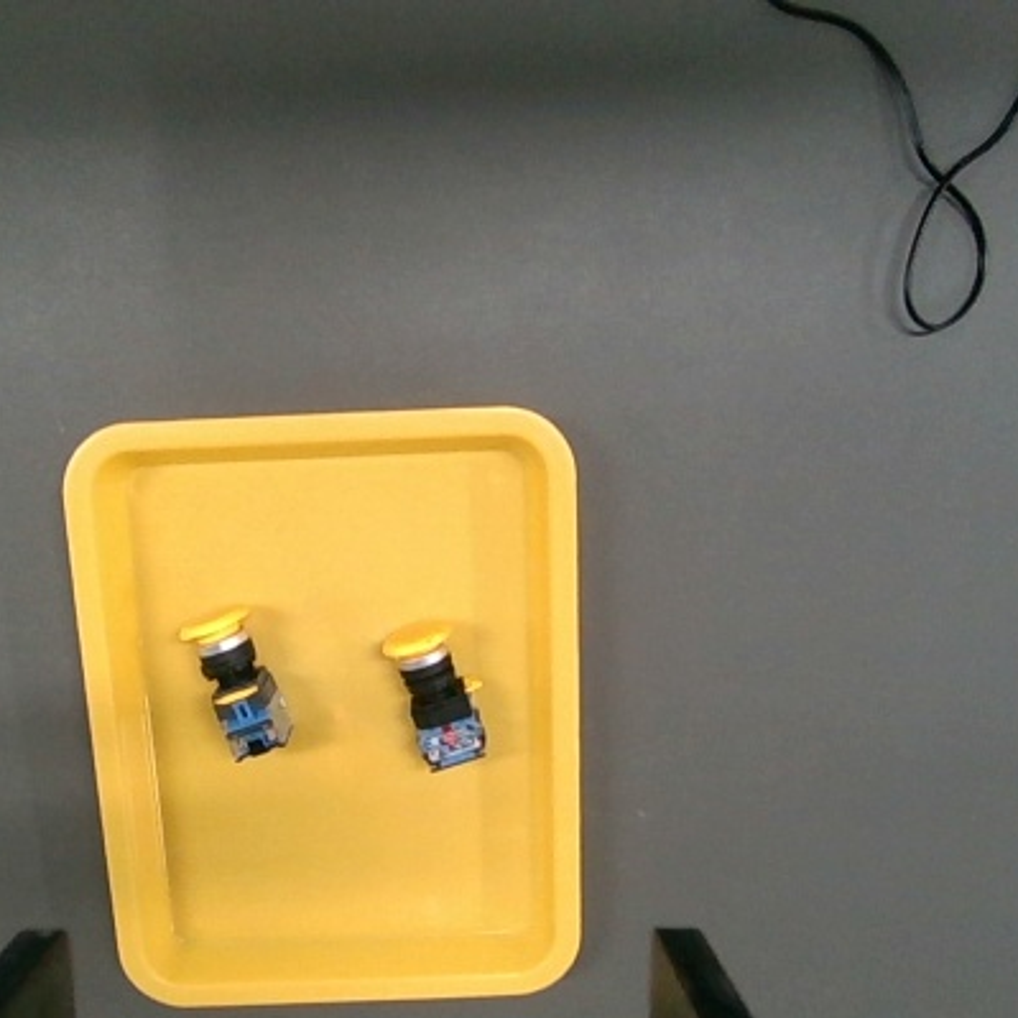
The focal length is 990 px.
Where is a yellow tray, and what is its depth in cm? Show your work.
Location: (325, 868)
Opposite edges: (316, 417), (342, 998)
Size in the image = sqrt((342 - 316)^2 + (998 - 417)^2) = 582 px
True size: about 33.1 cm
Depth = focal length * true size / size in the image = 990 * 33.1 / 582 = 56.3 cm
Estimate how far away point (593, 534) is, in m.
0.543
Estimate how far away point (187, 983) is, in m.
0.572
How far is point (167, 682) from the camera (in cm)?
56.2
